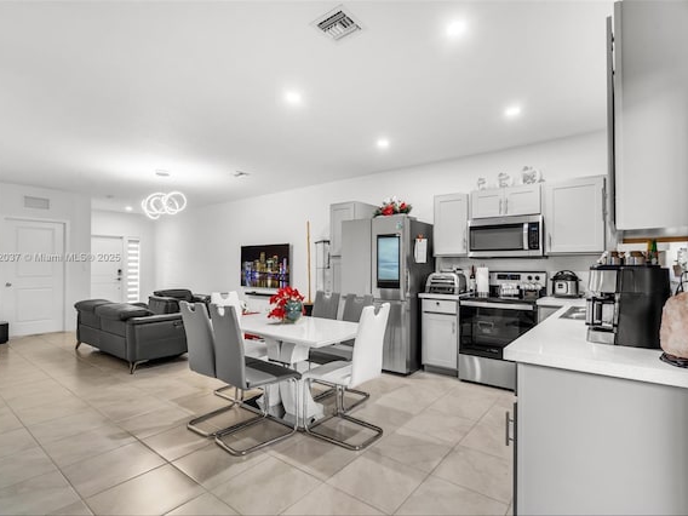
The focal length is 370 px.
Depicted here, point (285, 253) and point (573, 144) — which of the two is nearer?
point (573, 144)

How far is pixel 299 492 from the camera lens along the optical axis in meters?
2.10

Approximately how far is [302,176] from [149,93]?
292cm

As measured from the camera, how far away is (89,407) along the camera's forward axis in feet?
11.2

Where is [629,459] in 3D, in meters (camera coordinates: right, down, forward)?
(0.89, 0.63, 1.14)

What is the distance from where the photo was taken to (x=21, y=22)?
227cm

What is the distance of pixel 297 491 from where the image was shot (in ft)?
6.92

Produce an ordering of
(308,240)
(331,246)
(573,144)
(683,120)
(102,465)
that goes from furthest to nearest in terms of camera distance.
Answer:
(308,240)
(331,246)
(573,144)
(102,465)
(683,120)

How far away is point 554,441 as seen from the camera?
125 cm

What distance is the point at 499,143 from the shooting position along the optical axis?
424 cm

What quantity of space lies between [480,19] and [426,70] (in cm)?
59

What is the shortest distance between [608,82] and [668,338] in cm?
89

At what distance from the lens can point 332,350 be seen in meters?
4.50

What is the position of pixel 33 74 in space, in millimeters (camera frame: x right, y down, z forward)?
(-2342, -1383, 2860)

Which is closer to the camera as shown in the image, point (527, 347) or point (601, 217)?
point (527, 347)

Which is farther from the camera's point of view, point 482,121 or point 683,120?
point 482,121

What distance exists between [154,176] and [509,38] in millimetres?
5390

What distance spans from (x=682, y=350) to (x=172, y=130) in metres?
4.34

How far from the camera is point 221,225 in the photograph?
27.3ft

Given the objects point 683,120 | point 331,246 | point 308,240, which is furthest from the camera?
point 308,240

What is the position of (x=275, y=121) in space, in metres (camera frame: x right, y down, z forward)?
(-0.68, -1.35, 3.71)

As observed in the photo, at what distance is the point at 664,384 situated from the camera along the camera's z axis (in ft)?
3.57

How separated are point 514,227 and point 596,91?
1438 millimetres
